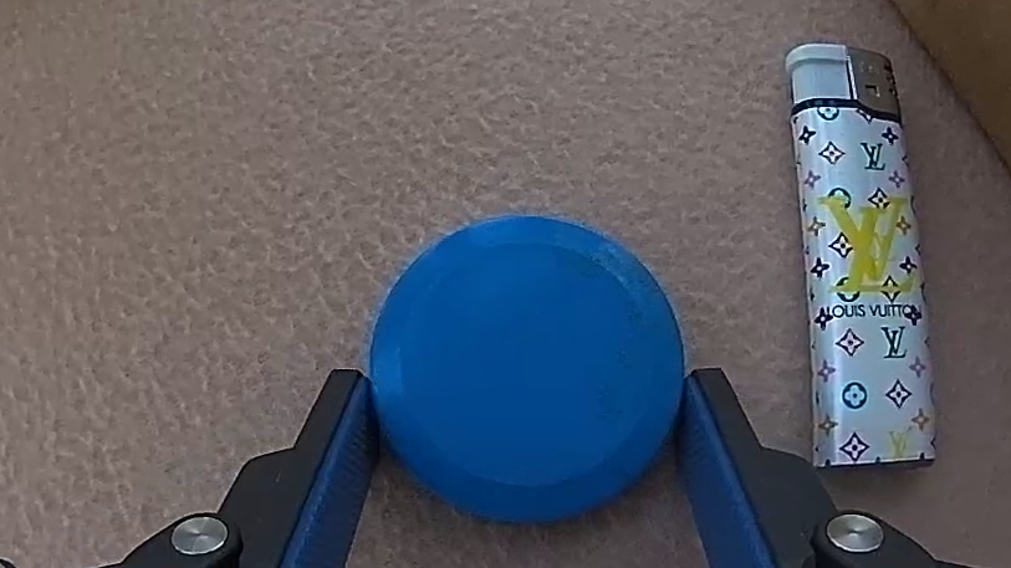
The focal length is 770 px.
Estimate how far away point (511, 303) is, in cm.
11.4
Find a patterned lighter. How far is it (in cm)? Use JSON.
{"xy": [856, 196], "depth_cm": 12.8}
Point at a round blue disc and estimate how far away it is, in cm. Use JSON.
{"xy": [525, 353], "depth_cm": 11.1}
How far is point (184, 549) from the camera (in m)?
0.072
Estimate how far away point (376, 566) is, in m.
0.113
